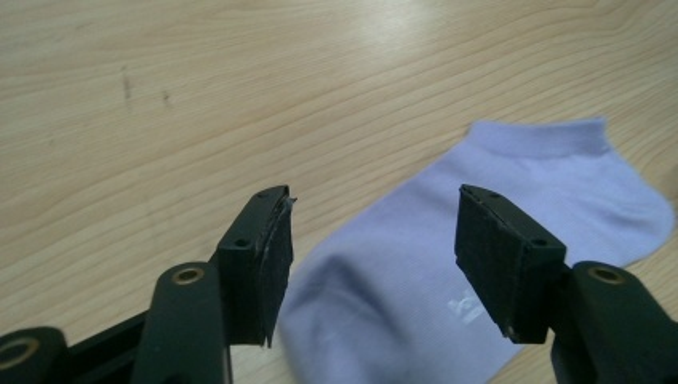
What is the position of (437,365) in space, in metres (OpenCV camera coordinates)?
(0.035, 0.062, 0.123)

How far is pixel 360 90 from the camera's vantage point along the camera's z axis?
7.97 inches

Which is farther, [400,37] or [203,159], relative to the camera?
[400,37]

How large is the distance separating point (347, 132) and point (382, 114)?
2.3 centimetres

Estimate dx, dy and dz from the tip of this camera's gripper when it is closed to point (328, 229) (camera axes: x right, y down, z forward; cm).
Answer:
(-1.4, 1.0, 4.7)

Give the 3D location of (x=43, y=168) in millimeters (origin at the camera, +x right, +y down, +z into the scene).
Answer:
(-153, -12, 179)

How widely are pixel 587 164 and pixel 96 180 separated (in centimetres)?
24.9

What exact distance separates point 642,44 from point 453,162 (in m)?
0.173

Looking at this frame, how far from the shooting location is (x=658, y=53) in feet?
0.704

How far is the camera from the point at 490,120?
191mm

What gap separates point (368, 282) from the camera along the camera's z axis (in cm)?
13.5

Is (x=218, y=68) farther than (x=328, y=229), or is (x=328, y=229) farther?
(x=218, y=68)

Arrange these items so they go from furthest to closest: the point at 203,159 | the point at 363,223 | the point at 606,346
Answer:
the point at 203,159
the point at 363,223
the point at 606,346

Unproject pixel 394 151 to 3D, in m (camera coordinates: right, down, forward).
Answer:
(0.029, -0.021, 0.181)

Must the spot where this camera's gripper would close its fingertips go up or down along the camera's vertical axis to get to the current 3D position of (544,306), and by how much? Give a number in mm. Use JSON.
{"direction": "down", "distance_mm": 16}

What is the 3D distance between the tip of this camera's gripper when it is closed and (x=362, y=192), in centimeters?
5.7

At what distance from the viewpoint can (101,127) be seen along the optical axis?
19.1 cm

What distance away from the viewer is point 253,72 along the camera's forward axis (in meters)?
0.211

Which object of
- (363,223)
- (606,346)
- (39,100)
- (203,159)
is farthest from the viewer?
(39,100)

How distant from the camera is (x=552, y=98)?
198mm

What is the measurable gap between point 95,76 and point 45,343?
211mm

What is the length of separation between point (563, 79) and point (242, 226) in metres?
0.214

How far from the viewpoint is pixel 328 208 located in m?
0.166

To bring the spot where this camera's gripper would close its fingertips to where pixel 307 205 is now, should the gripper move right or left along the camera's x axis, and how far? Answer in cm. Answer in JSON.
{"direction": "left", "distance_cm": 2.5}

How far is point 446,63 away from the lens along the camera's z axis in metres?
0.213

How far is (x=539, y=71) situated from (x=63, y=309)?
0.275 meters

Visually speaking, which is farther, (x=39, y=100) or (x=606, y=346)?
(x=39, y=100)
